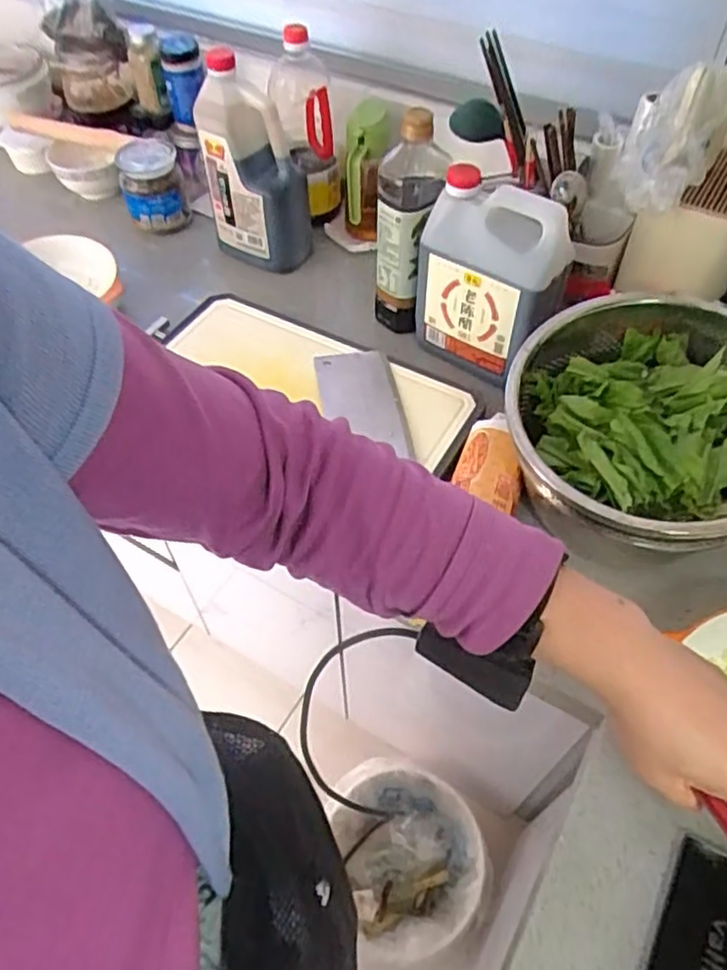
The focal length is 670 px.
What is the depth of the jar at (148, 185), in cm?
103.8
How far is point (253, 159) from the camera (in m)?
0.884
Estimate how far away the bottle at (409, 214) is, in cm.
83.9
